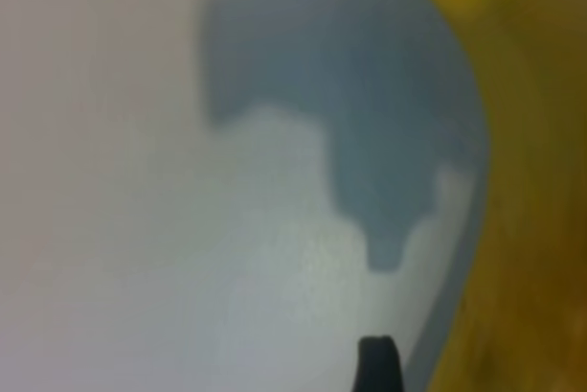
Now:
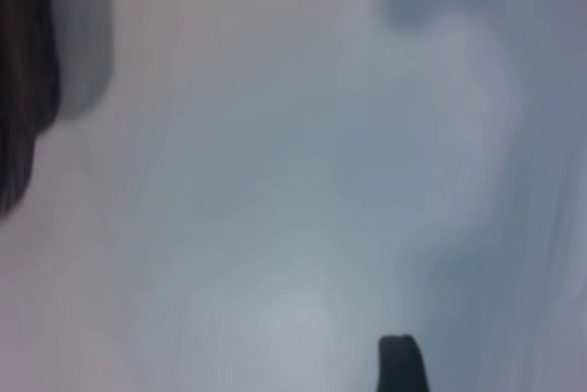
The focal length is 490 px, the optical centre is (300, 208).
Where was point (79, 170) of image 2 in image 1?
out of view
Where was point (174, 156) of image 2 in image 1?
out of view
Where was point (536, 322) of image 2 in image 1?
out of view
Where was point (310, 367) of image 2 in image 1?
out of view
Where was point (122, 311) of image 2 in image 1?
out of view
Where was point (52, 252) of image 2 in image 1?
out of view
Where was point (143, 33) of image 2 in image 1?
out of view
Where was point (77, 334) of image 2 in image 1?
out of view
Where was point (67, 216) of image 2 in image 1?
out of view
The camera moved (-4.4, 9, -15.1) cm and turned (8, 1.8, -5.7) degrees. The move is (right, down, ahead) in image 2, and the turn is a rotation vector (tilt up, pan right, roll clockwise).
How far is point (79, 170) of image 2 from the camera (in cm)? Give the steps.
Same point in image 1: out of view, so can't triangulate
Depth ≈ 33.2 cm
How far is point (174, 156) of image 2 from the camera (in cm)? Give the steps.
Same point in image 1: out of view, so can't triangulate
Depth ≈ 32.7 cm
